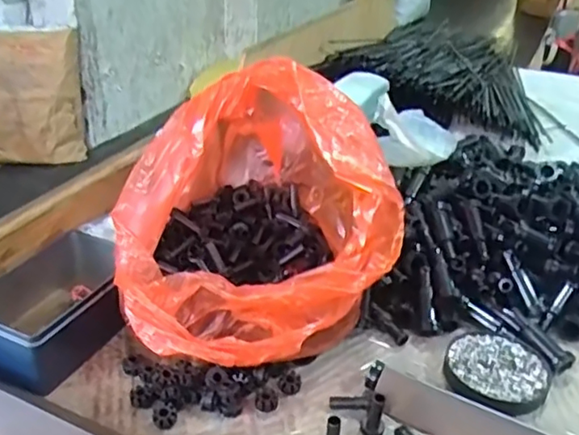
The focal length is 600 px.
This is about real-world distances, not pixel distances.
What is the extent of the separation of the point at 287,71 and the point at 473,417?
34.3 cm

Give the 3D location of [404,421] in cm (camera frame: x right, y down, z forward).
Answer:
(9.2, 16.2, 48.9)

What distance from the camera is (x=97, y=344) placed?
0.54 m

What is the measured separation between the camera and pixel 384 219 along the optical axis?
1.731 feet

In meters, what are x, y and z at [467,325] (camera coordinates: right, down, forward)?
(0.171, 0.104, 0.596)

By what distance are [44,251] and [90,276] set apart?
67 millimetres

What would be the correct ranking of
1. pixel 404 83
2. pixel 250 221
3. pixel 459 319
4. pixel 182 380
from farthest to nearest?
pixel 404 83
pixel 250 221
pixel 459 319
pixel 182 380

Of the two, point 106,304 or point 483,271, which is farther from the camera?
point 483,271

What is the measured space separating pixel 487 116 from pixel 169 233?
63.7 cm

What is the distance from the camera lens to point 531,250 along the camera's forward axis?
65.0 centimetres

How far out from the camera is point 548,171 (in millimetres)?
746

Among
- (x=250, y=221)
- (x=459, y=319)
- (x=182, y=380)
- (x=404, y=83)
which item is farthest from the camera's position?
(x=404, y=83)

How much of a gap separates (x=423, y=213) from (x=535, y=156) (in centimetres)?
40.6

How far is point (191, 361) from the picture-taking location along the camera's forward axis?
51.8 centimetres

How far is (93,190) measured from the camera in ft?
2.08

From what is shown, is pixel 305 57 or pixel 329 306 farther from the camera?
pixel 305 57

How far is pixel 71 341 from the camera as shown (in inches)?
20.02

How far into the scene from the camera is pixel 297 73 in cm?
56.4

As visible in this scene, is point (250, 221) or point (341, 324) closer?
point (341, 324)

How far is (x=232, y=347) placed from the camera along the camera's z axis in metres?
0.46

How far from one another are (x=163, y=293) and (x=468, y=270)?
326 mm

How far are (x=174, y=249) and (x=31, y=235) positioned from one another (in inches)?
5.46

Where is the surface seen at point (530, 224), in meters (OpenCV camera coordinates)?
(0.253, 0.007, 0.653)
